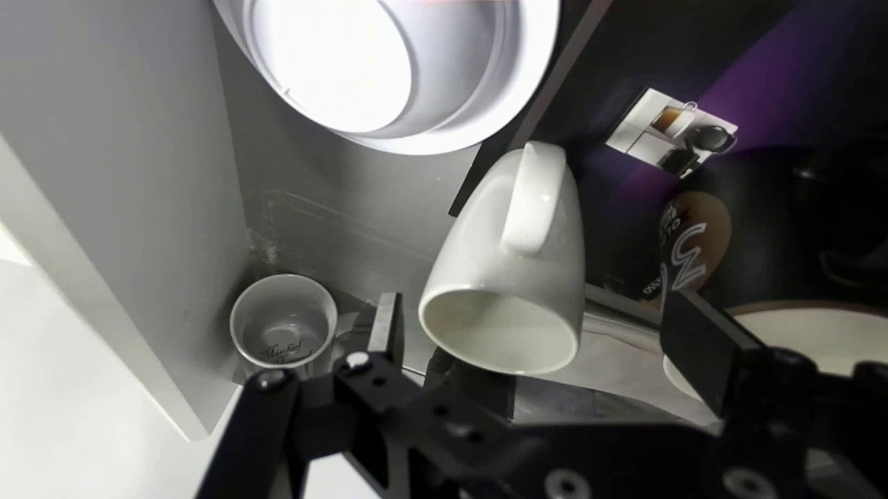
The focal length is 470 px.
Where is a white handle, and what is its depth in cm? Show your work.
Pixel: (544, 161)
Edge pixels: (512, 193), (556, 204)
Apparent span = √((556 - 512)² + (204 - 193)²) = 45 px
Actual span ≈ 1.8 cm
Depth = focal length × actual span / apparent span = 470 × 1.8 / 45 = 18.8 cm
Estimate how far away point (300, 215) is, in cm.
36.1
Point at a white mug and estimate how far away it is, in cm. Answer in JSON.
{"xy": [525, 193], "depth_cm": 19.0}
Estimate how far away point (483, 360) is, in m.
0.23
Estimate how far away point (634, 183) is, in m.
0.25
